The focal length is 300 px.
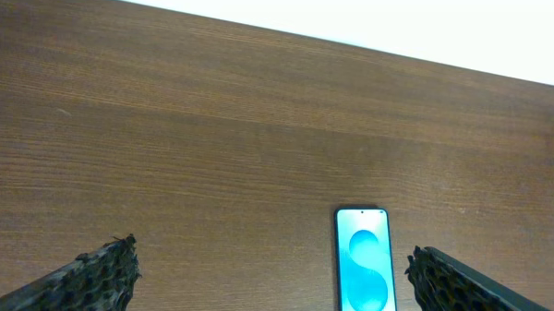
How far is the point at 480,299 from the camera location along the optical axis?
6.8 cm

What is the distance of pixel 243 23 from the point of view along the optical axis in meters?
0.432

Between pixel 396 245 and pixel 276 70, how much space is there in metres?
0.294

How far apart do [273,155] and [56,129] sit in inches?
9.96

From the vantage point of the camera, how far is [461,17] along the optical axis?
405 millimetres

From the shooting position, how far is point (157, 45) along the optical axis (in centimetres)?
39.3

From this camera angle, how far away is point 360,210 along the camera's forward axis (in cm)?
39.4

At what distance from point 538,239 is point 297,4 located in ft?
1.698

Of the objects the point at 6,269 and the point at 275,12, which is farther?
the point at 275,12

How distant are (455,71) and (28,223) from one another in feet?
2.110

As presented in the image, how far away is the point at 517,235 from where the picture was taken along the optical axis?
45.9cm

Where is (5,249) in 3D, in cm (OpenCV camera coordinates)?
(-27.1, 9.4, 29.9)

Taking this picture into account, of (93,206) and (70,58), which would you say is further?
(70,58)

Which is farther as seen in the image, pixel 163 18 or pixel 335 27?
pixel 335 27

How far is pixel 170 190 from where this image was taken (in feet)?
1.153

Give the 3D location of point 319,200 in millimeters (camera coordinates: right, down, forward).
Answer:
(55, 59, 394)

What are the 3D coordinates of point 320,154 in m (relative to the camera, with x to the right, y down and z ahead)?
(0.060, -0.001, 0.411)

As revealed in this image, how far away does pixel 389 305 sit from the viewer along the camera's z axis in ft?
1.224

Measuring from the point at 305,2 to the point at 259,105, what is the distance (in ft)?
0.481

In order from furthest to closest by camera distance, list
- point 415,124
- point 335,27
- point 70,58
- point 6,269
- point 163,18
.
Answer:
point 415,124
point 335,27
point 163,18
point 70,58
point 6,269

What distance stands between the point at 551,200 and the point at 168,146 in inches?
24.22

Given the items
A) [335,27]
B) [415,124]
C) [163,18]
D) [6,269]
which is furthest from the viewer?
[415,124]

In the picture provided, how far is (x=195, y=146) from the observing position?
0.372 meters
